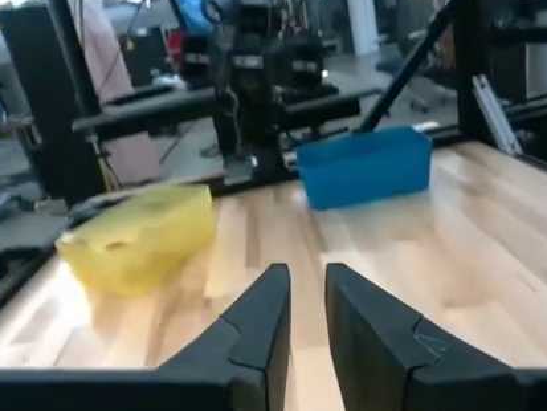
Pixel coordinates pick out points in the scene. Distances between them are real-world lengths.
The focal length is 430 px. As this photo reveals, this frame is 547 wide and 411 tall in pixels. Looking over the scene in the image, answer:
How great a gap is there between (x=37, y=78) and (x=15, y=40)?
298 mm

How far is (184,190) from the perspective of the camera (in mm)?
629

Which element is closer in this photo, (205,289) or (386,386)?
(386,386)

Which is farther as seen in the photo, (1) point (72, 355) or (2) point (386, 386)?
(1) point (72, 355)

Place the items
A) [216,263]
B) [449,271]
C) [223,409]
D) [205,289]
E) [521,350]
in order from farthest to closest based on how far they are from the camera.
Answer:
[216,263] > [205,289] > [449,271] > [521,350] > [223,409]

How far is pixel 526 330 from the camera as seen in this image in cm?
31.8

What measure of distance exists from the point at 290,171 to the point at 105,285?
0.376 metres

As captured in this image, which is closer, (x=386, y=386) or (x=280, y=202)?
(x=386, y=386)

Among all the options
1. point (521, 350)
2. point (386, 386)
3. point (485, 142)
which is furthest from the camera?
point (485, 142)

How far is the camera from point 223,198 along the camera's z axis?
75.2 centimetres

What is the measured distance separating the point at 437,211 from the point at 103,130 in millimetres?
901

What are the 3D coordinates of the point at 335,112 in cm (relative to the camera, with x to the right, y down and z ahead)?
(16.4, -24.7, 113.6)

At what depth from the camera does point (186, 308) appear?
1.486 feet

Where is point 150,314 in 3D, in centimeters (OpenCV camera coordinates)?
(-13.1, 11.6, 45.4)

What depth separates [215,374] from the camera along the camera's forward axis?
0.036 m

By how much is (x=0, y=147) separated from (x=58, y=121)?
84.65 inches

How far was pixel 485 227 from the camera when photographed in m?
0.469

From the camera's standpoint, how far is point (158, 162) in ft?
15.653

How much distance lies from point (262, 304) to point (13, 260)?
681mm

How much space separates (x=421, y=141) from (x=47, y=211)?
426.4 cm

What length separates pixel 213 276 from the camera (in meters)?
0.504

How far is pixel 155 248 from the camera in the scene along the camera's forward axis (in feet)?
1.712

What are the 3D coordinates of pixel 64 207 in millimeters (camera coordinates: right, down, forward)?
(-2002, 19, 4063)
